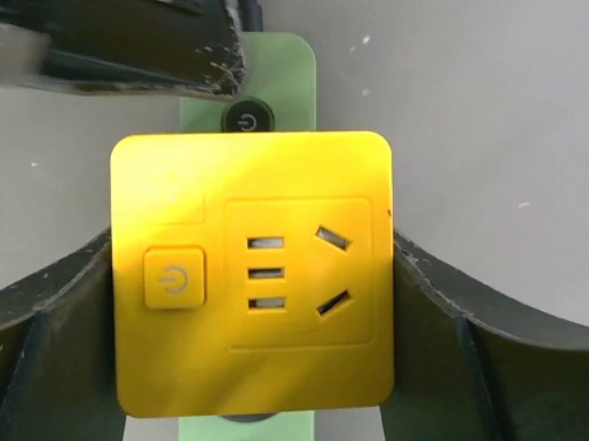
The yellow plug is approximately 6 centimeters in width.
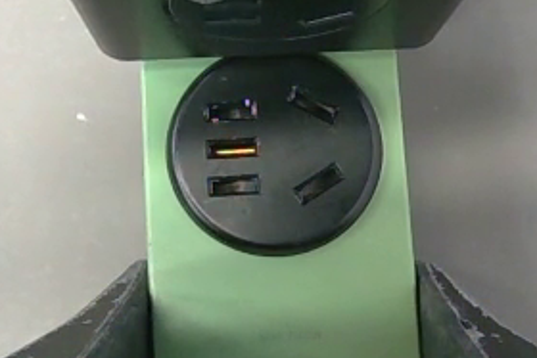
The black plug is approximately 4 centimeters in width.
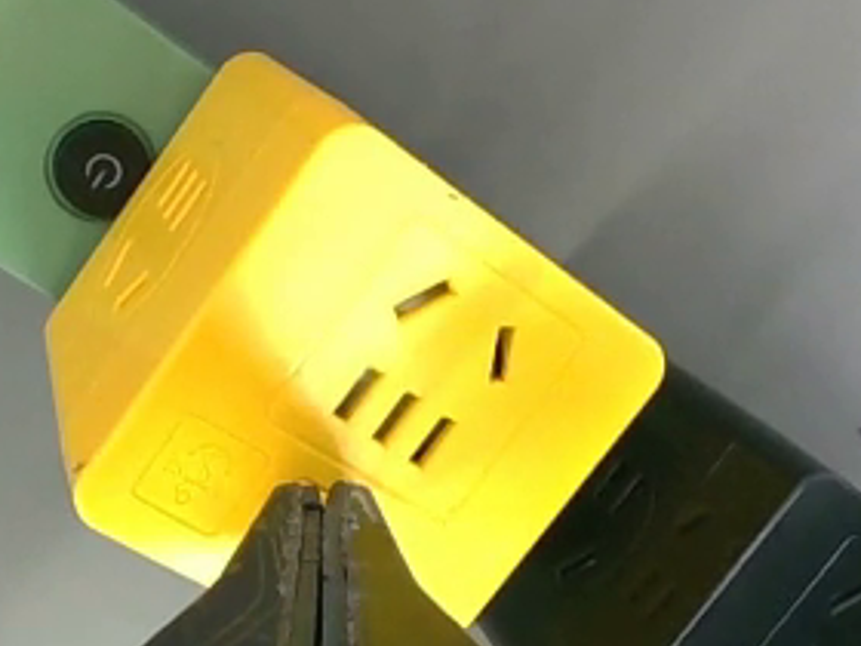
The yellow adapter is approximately 8 centimeters in width.
